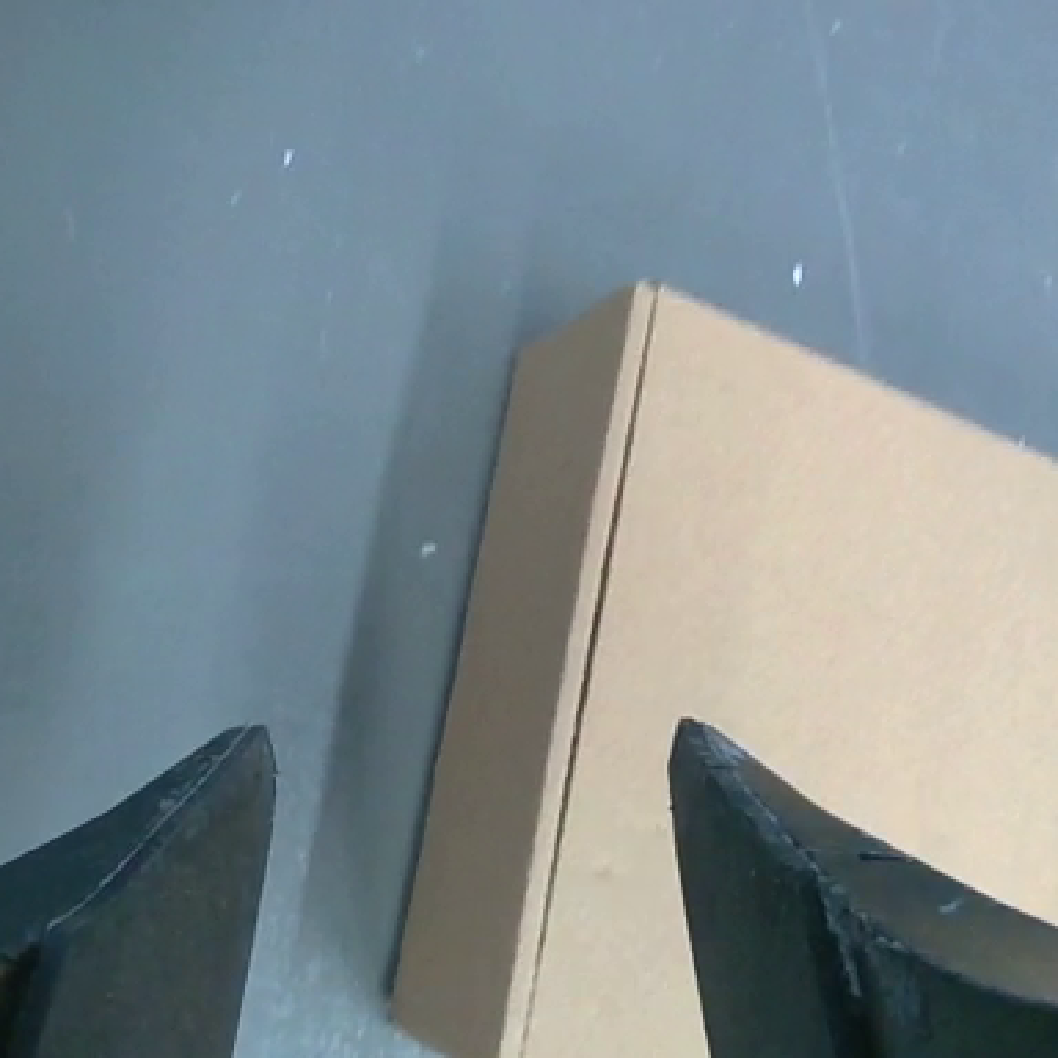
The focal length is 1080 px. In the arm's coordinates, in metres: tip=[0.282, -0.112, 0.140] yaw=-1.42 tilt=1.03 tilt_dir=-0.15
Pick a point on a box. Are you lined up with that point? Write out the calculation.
Box: pixel (1001, 659)
Spot straight below the gripper: (240, 734)
Error right in the image ≈ 0.189 m
Error up in the image ≈ 0.019 m
Image right, in the arm's axes = (cos(yaw), sin(yaw)) = (cos(-1.42), sin(-1.42)) = (0.150, -0.989)
Image up, in the arm's axes = (-sin(yaw), cos(yaw)) = (0.989, 0.150)
Move = error right × image right + error up × image up = 0.189 × (0.150, -0.989) + 0.019 × (0.989, 0.150) = (0.047, -0.184) m
New position = tip + move = (0.282, -0.112) + (0.047, -0.184) = (0.329, -0.296) m
Length of the move = √(0.047² + (-0.184)²) = 0.190 m
Lined up (within 0.02 m)? 0.190 ≥ 0.02, so no
